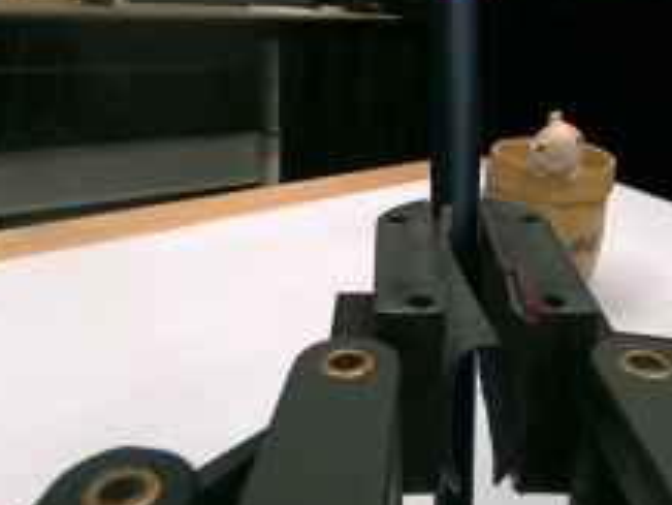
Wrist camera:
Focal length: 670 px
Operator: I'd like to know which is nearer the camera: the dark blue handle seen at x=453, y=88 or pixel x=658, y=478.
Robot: pixel x=658, y=478
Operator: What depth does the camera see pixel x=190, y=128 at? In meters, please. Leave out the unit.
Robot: 1.814
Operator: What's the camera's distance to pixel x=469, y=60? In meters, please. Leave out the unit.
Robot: 0.089
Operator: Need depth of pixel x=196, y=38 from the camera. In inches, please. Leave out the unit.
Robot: 46.3
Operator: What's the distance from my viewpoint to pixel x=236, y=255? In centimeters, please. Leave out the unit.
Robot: 42.4
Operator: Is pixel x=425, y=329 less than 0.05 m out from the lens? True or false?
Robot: False.
